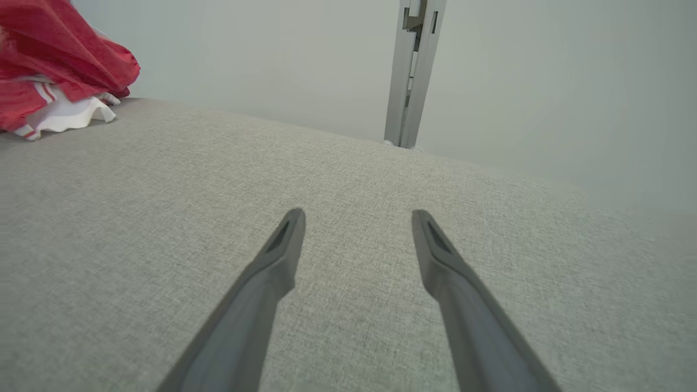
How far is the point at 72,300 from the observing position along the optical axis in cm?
14.1

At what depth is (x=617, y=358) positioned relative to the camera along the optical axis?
0.127m

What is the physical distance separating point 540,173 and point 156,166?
658 millimetres

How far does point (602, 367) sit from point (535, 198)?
6.08 inches

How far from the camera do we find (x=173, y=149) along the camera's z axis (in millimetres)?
279

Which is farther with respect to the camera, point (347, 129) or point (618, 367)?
point (347, 129)

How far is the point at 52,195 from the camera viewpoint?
0.212 metres

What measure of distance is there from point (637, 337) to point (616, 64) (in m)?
0.498

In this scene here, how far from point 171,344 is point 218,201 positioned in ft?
0.358

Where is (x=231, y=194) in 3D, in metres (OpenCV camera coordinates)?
(-0.095, 0.001, 0.219)

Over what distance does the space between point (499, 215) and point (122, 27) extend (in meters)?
1.036

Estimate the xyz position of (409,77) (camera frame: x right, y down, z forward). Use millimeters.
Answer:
(129, -244, 558)

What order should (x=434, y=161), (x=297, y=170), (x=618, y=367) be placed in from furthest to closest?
(x=434, y=161)
(x=297, y=170)
(x=618, y=367)

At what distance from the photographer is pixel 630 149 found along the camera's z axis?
47.5 cm

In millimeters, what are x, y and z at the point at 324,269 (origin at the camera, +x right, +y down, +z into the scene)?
(-14, 46, 163)

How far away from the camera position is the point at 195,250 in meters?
0.170

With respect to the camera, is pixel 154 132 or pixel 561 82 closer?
pixel 154 132

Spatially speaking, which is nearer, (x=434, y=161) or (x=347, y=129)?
(x=434, y=161)

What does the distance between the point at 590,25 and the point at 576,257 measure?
450 mm

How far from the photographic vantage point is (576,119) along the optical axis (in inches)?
19.04

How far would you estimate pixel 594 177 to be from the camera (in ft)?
1.712

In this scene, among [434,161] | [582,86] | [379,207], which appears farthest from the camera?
[582,86]

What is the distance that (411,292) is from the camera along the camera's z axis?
0.152 metres
